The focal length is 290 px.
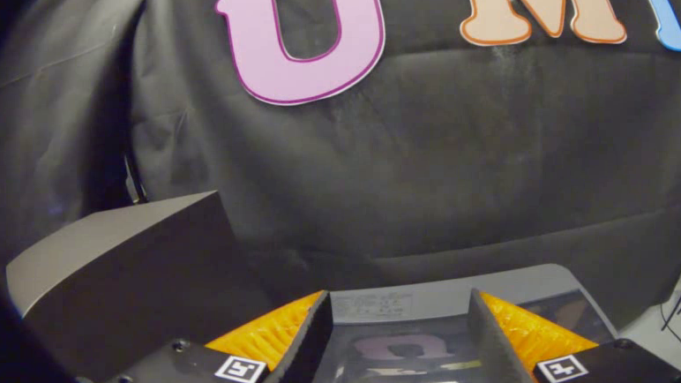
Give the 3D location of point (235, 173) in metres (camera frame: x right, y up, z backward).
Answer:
(-0.205, 0.038, -0.535)

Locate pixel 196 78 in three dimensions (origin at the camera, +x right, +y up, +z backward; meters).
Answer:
(-0.302, 0.244, -0.482)

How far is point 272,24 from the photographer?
1.261 feet

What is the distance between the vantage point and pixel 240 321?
272 millimetres

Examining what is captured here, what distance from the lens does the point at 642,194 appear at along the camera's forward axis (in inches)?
12.46

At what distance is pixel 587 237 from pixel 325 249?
1.630ft

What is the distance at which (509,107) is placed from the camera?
34.3cm

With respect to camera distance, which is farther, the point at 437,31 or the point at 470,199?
the point at 470,199

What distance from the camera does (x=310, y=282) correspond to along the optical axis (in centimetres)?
58.7

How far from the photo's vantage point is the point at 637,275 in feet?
1.196

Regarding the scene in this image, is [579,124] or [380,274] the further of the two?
[380,274]

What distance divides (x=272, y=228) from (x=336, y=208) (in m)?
0.154

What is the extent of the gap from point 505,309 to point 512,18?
40.2cm

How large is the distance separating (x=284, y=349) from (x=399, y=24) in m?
0.422

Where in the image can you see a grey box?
(119, 270)

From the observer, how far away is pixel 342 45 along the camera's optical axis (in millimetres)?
368

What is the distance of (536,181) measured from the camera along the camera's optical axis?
374 millimetres

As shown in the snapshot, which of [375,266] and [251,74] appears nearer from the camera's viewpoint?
[251,74]
